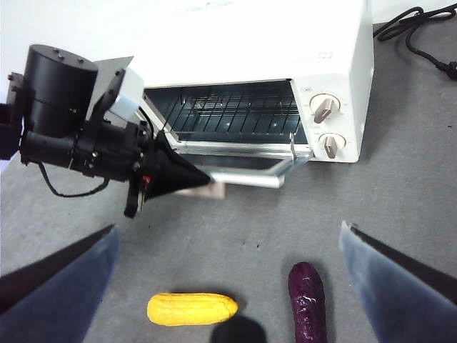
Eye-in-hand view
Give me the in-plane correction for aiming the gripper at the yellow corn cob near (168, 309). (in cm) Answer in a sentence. The alignment correction needed for the yellow corn cob near (168, 309) in the gripper's frame is 8.9 centimetres left and 26.6 centimetres down.
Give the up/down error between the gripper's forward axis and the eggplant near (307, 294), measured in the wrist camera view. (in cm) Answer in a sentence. Measured in the wrist cam image, the eggplant near (307, 294)'s vertical distance from the end effector's aim line is 21.1 centimetres down.
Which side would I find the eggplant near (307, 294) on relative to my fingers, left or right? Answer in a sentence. With the gripper as reference, the eggplant near (307, 294) sits to the right.
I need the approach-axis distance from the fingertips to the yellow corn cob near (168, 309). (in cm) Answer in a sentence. Projected onto the approach axis, the distance from the fingertips to the yellow corn cob near (168, 309) comes to 23.0 centimetres.
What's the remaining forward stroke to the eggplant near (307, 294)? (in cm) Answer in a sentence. In the gripper's forward direction, the gap from the tips to the eggplant near (307, 294) measures 19.7 centimetres.
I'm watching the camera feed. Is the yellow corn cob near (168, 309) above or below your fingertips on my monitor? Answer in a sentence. In the camera image, the yellow corn cob near (168, 309) is below the fingertips.
